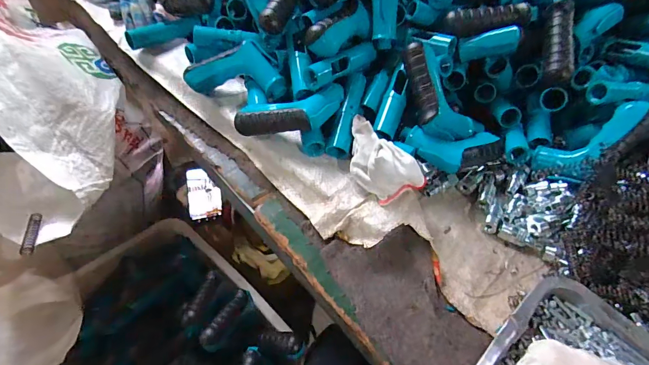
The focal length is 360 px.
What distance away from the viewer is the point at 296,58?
0.485m

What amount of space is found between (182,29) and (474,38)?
45.0 cm

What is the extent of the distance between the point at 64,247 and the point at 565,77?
2.975ft

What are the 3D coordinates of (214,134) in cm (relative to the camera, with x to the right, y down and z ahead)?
(-16.0, -6.9, 52.5)

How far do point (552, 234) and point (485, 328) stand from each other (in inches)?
6.11

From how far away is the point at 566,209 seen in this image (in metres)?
0.454

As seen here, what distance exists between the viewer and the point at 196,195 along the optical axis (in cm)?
83.1

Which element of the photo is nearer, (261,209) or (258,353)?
(261,209)

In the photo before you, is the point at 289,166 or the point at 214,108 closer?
the point at 289,166

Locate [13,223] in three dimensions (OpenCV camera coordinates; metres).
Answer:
(-0.368, 0.048, 0.427)

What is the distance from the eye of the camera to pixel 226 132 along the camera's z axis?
1.703 ft

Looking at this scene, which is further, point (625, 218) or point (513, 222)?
point (513, 222)

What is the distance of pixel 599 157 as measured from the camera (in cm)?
42.1

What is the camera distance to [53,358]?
1.877 feet

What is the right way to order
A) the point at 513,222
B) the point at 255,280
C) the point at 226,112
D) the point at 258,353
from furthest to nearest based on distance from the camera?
the point at 255,280 → the point at 258,353 → the point at 226,112 → the point at 513,222

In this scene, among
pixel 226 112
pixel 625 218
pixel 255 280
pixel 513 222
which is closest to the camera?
pixel 625 218

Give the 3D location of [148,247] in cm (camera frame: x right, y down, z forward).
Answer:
(-32.4, 12.0, 66.1)

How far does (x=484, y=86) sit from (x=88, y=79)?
564 mm

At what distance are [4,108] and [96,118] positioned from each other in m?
0.093

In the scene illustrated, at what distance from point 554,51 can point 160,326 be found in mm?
674

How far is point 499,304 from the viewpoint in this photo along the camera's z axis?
0.401 m

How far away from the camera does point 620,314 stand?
36.4 cm

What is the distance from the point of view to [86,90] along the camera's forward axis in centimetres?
49.4
